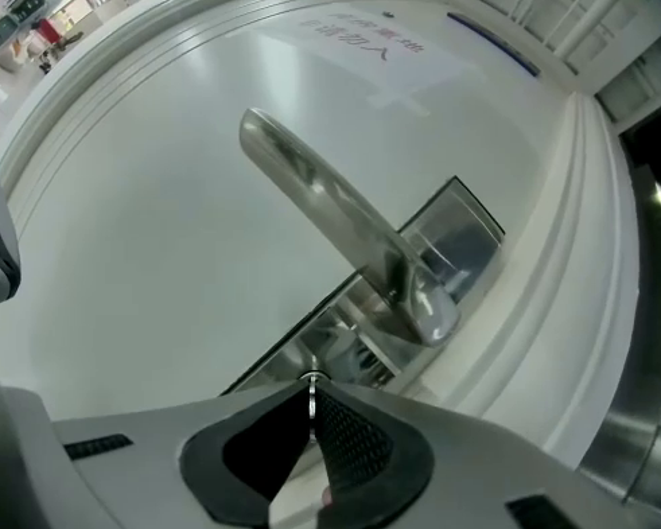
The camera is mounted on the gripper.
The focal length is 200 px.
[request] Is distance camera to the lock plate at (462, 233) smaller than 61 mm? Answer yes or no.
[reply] No
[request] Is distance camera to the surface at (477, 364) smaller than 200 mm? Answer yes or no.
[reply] Yes
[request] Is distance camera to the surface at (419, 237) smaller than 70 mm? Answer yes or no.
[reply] No
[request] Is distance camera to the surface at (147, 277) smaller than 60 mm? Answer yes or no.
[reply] No
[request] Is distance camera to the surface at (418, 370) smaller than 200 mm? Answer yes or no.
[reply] Yes
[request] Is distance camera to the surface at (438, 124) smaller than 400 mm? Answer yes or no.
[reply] Yes
